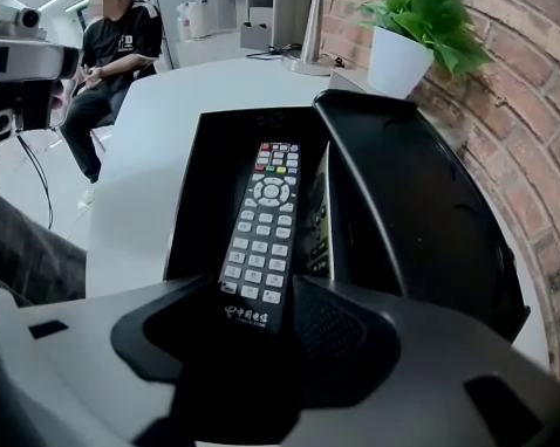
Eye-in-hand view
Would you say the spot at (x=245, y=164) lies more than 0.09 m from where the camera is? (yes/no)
yes
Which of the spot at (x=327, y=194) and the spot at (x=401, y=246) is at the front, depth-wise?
spot at (x=401, y=246)
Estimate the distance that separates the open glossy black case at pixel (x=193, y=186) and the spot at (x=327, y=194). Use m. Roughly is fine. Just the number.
0.10
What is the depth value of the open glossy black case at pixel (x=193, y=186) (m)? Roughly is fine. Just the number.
0.12
